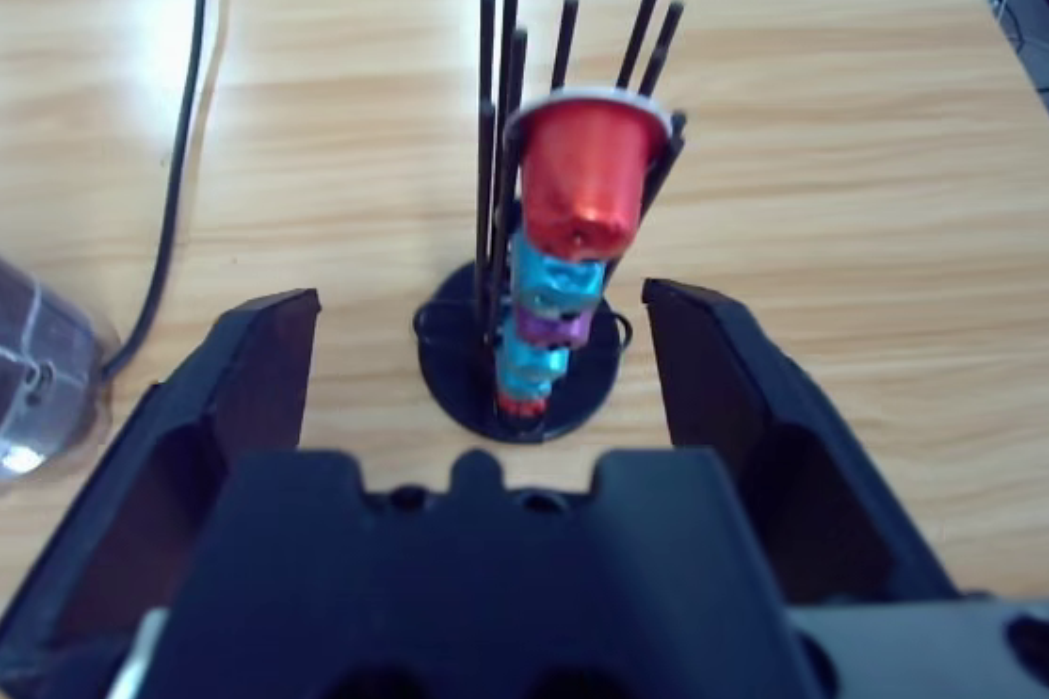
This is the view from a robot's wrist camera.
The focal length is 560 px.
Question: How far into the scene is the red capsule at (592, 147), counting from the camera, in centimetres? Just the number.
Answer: 11

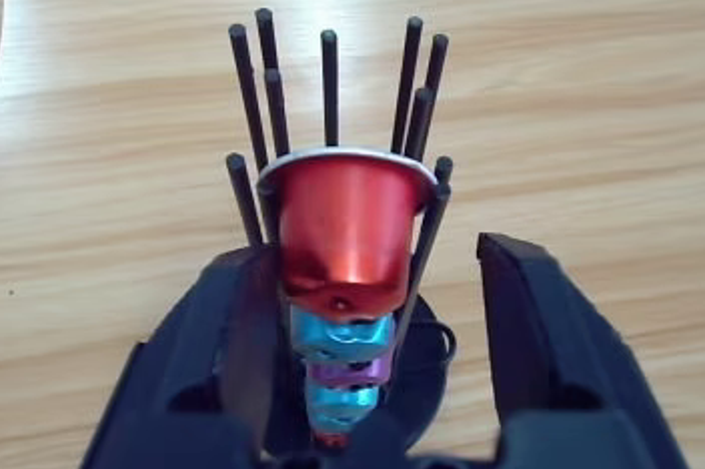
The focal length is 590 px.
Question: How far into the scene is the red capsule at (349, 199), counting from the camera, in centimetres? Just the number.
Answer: 10

